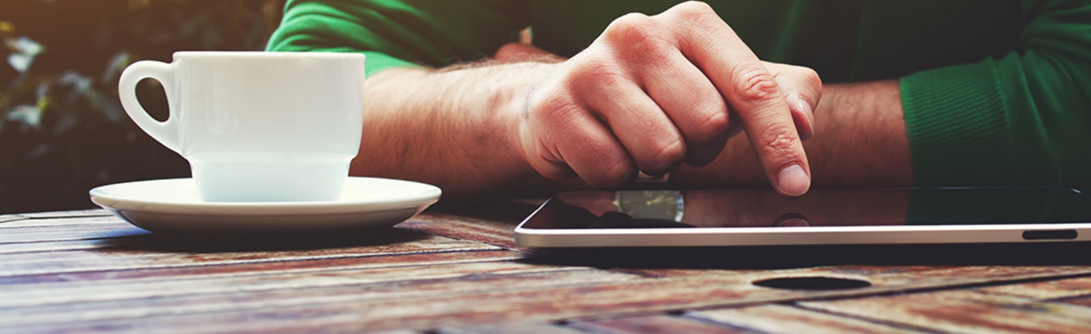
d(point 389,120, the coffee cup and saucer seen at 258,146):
10 inches.
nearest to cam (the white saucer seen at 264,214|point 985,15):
The white saucer seen at 264,214.
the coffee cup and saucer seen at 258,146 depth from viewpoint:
24 inches.
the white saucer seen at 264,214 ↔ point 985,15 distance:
20 inches.
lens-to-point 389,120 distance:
34 inches.
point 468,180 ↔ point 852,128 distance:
9 inches.
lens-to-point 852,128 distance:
32 inches.
